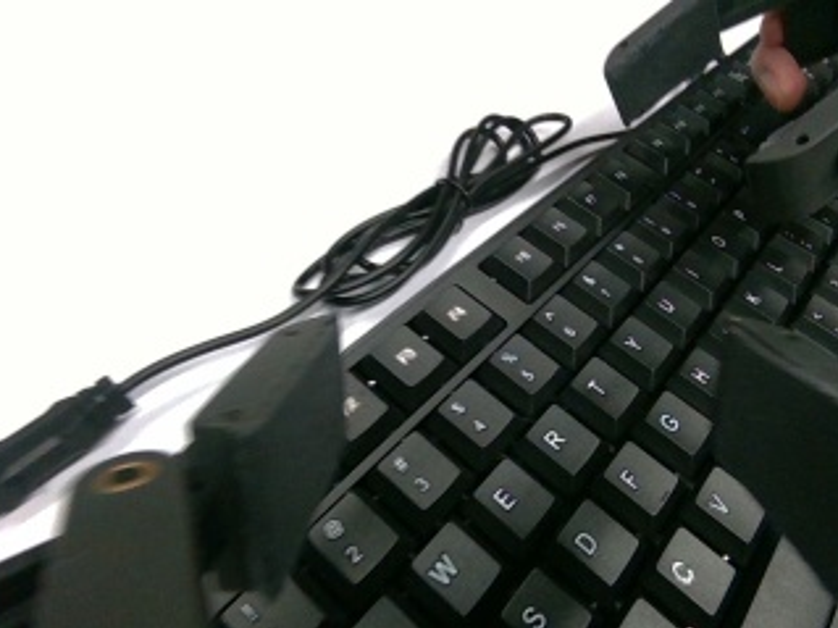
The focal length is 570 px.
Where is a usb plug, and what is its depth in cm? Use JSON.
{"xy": [22, 461], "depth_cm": 12.4}
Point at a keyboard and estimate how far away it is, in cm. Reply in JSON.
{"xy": [537, 508], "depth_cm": 12.2}
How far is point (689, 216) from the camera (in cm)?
19.0
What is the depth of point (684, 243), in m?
0.185
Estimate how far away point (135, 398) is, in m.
0.147
